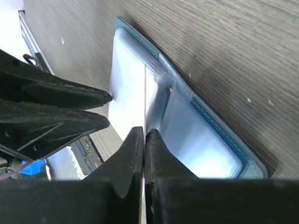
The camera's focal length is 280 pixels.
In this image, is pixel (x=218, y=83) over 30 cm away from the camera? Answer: No.
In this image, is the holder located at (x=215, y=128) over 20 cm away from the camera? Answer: No.
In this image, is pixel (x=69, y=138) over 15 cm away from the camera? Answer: Yes.
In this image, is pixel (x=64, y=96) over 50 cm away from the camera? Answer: No.
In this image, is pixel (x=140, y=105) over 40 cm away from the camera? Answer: No.
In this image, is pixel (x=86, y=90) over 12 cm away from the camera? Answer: Yes.
